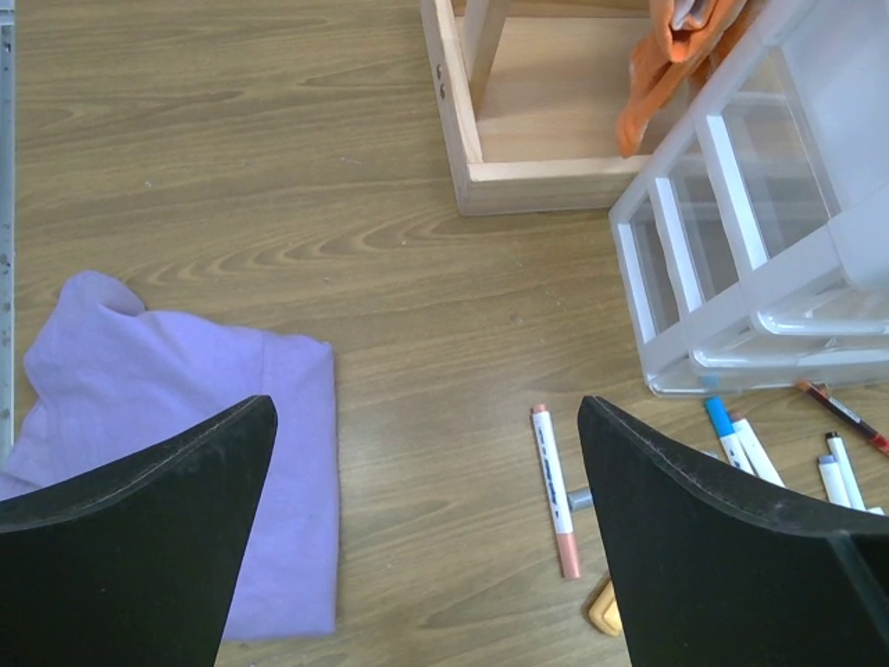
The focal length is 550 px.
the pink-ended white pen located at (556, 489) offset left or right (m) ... right: 0.08
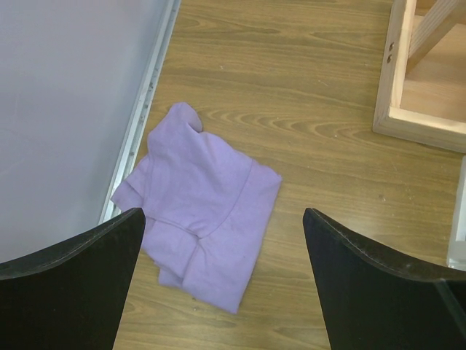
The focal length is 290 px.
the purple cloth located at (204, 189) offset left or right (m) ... left: 0.03
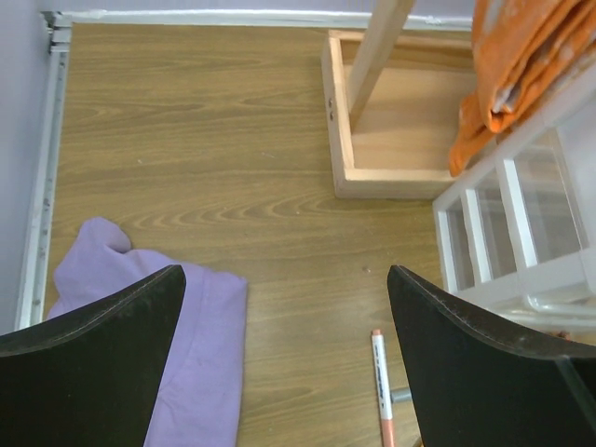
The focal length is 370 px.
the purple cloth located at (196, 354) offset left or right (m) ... left: 0.10
